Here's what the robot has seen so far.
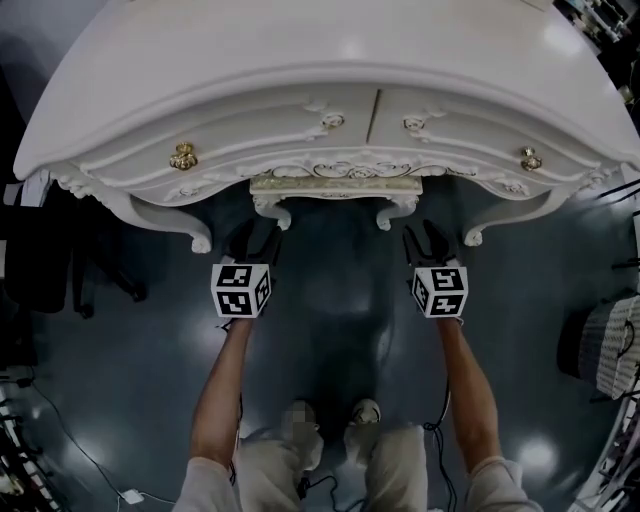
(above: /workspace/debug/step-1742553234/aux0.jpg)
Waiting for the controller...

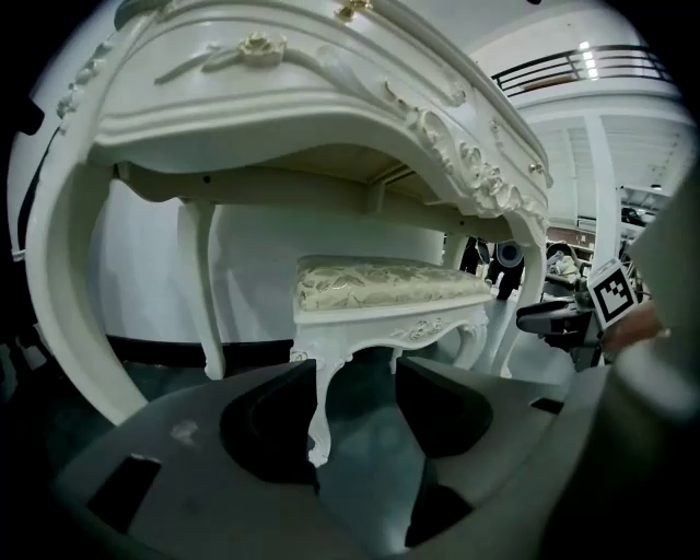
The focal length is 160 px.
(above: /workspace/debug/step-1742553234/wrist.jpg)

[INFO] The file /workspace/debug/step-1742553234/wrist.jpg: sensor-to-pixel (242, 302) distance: 46 centimetres.
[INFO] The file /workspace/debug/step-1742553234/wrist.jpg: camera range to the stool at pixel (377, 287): 18 centimetres.
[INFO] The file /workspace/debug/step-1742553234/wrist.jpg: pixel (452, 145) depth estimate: 11 centimetres.
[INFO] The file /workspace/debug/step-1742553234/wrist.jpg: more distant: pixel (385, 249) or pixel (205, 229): Pixel (385, 249).
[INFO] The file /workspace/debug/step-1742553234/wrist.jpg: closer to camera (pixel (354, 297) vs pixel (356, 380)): Pixel (354, 297).
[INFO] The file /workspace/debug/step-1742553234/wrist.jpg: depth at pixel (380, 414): 42 centimetres.
